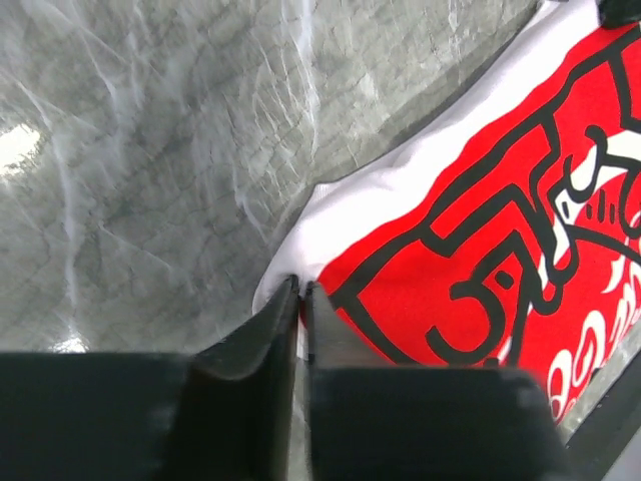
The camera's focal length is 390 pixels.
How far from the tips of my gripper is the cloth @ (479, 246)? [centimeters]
8.6 centimeters.
